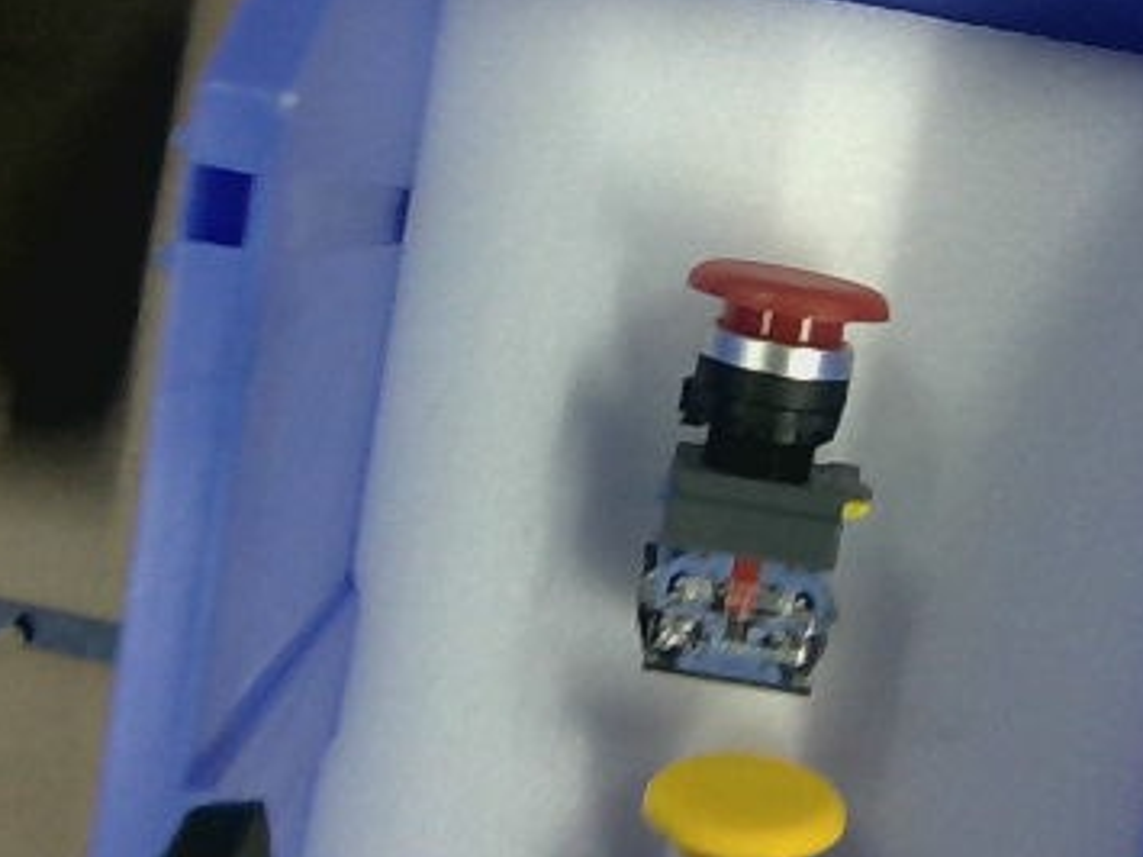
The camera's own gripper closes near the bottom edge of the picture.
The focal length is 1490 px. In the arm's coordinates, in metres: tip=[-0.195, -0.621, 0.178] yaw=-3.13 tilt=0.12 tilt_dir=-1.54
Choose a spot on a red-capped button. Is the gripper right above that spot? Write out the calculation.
Red-capped button: at (790, 307)
Where the gripper would land: (682, 624)
Offset right in the picture ≈ 0.020 m
Offset up in the picture ≈ 0.058 m
Picture right, in the arm's axes = (cos(yaw), sin(yaw)) = (cos(-3.13), sin(-3.13)) = (-1.000, -0.012)
Picture up, in the arm's axes = (-sin(yaw), cos(yaw)) = (0.012, -1.000)
Move = offset right × picture right + offset up × picture up = 0.020 × (-1.000, -0.012) + 0.058 × (0.012, -1.000) = (-0.019, -0.058) m
New position = tip + move = (-0.195, -0.621) + (-0.019, -0.058) = (-0.214, -0.679) m
Length of the move = √((-0.019)² + (-0.058)²) = 0.061 m
Lined up (within 0.02 m)? 0.061 ≥ 0.02, so no
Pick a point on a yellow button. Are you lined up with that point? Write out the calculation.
Yellow button: at (748, 816)
Where the gripper would land: (682, 624)
Offset right in the picture ≈ 0.012 m
Offset up in the picture ≈ -0.037 m
Picture right, in the arm's axes = (cos(yaw), sin(yaw)) = (cos(-3.13), sin(-3.13)) = (-1.000, -0.012)
Picture up, in the arm's axes = (-sin(yaw), cos(yaw)) = (0.012, -1.000)
Move = offset right × picture right + offset up × picture up = 0.012 × (-1.000, -0.012) + (-0.037) × (0.012, -1.000) = (-0.012, 0.037) m
New position = tip + move = (-0.195, -0.621) + (-0.012, 0.037) = (-0.207, -0.584) m
Length of the move = √((-0.012)² + 0.037²) = 0.039 m
Lined up (within 0.02 m)? 0.039 ≥ 0.02, so no
